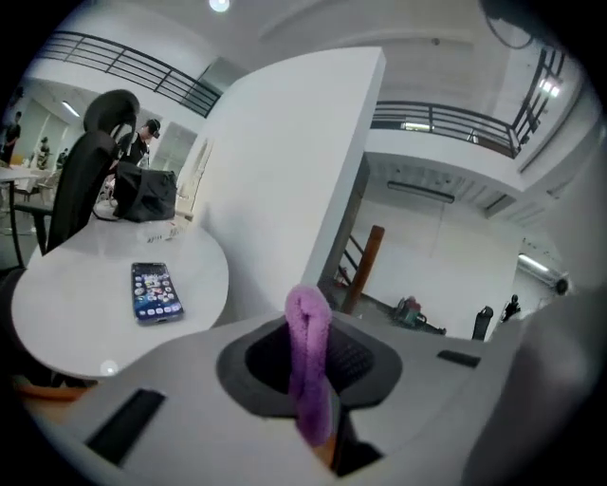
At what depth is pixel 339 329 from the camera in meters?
0.079

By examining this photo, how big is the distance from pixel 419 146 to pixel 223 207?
2.230m

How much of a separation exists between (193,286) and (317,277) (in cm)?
31.0

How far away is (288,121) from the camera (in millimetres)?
508

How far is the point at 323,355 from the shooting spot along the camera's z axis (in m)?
0.084

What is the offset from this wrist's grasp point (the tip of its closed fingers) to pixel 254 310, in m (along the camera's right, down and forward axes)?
(-0.183, 0.183, 0.348)

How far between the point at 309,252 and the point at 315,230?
0.201 ft

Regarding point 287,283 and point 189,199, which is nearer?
point 287,283

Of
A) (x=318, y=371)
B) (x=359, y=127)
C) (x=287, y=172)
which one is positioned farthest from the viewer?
(x=287, y=172)

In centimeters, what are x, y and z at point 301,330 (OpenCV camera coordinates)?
(-0.2, 5.9, 8.8)

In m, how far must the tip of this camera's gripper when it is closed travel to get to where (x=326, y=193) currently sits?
0.320

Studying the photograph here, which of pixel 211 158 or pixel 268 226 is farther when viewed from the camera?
pixel 211 158

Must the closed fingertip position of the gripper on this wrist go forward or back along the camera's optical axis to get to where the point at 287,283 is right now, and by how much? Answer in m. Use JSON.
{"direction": "forward", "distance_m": 0.285}

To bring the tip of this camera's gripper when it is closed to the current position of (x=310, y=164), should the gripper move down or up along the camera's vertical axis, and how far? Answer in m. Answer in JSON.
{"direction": "up", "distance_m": 0.296}

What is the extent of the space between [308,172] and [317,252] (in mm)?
244

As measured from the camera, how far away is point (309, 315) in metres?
0.090

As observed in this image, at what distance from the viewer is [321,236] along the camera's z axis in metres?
0.372

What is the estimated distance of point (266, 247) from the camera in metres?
0.459

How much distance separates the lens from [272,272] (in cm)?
43.2

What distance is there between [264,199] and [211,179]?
2.382ft

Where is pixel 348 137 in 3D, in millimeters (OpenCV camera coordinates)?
(125, -304, 343)

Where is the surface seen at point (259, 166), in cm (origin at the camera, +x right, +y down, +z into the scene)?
(-19.6, -33.3, 55.9)

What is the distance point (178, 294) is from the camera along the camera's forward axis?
18.2 cm

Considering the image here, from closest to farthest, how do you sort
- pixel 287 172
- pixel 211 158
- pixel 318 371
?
1. pixel 318 371
2. pixel 287 172
3. pixel 211 158

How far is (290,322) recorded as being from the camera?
0.297 feet

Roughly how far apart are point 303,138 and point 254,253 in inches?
17.76

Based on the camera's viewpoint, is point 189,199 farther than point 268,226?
Yes
